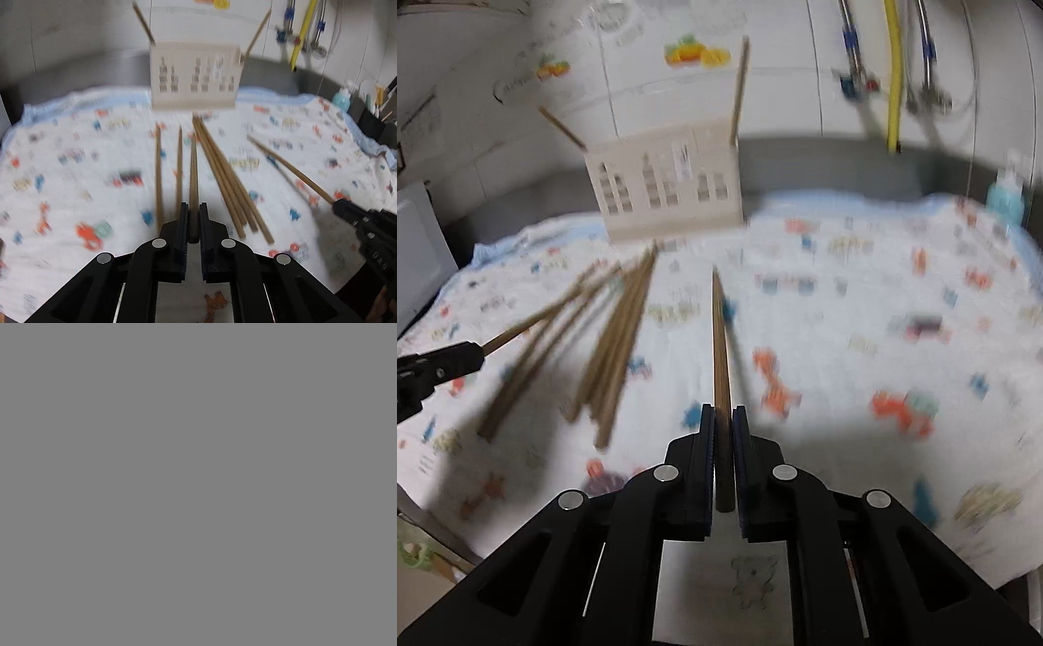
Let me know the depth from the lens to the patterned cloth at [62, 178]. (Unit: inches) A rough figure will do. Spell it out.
eight inches
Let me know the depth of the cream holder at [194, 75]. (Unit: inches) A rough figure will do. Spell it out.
thirteen inches
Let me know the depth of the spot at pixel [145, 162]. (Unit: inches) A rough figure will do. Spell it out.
ten inches
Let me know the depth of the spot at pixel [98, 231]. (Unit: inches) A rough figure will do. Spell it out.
six inches
